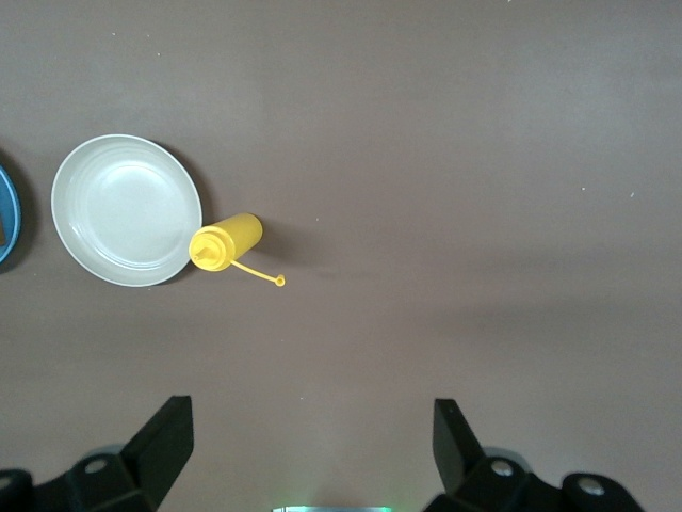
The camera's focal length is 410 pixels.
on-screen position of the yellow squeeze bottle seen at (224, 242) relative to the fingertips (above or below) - above
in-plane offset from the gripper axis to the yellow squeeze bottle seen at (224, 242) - left: 10 cm, up: 5 cm
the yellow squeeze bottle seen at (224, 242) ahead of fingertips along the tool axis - 25 cm
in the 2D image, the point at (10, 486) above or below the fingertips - below
